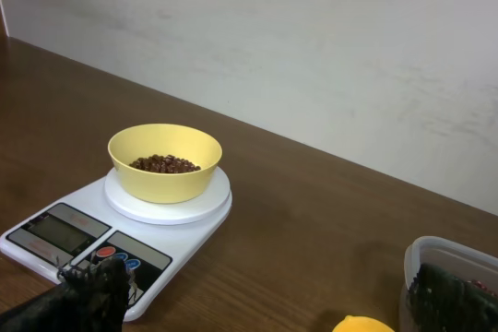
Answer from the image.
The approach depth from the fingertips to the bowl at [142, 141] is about 27.2 cm.
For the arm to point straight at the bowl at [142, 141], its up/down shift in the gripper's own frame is 5.4 cm down.
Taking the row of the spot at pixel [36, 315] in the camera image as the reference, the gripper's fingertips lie above it.
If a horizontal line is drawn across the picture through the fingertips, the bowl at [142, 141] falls above it.
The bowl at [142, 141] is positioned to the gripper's left.
